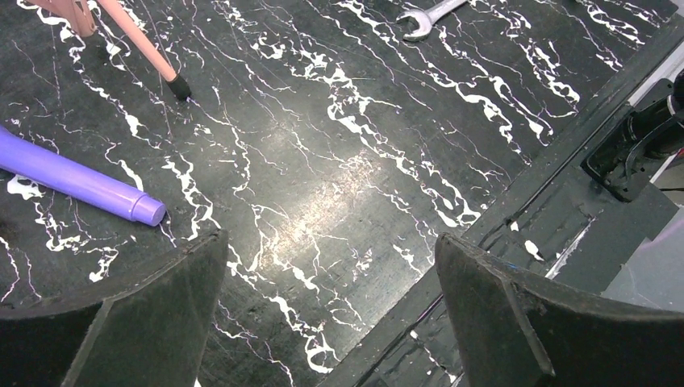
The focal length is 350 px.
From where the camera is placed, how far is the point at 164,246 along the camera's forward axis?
35.6 cm

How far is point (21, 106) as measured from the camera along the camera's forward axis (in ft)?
1.28

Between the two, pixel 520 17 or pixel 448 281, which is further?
pixel 520 17

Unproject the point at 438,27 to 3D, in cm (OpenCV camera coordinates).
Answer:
(14.1, -23.4, 47.6)

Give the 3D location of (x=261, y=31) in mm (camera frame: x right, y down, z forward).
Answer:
(-96, -214, 449)

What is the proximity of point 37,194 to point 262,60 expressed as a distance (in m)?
0.29

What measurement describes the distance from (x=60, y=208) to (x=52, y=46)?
8.34 inches

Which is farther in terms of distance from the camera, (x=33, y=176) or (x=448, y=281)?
(x=33, y=176)

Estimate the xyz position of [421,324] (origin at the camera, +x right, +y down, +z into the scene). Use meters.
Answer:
(0.088, 0.131, 0.356)

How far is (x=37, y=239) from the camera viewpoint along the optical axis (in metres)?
0.35

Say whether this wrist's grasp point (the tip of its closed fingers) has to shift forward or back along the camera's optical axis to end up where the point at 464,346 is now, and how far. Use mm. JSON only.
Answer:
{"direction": "back", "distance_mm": 32}

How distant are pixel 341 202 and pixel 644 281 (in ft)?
1.15

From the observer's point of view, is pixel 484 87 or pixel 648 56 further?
pixel 648 56

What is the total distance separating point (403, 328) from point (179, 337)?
0.949 feet

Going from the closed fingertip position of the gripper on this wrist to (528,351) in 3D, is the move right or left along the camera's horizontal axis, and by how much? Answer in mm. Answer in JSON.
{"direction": "right", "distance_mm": 46}

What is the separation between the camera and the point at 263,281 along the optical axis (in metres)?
0.35

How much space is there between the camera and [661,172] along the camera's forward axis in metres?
0.44

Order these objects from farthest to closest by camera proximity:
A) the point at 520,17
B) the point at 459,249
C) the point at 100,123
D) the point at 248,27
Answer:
the point at 520,17 → the point at 248,27 → the point at 100,123 → the point at 459,249

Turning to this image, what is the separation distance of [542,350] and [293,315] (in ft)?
0.98

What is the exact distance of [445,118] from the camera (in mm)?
432

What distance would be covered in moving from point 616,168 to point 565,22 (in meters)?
0.23

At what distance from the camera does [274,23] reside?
455mm

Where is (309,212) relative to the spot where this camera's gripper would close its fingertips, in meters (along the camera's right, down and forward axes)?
(-0.026, -0.001, 0.230)

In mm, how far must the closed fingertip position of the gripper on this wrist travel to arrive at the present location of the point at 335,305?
223

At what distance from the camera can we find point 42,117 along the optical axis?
389 mm

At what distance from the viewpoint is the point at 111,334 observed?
0.07m

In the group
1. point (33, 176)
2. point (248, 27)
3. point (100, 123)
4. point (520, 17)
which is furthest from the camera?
point (520, 17)
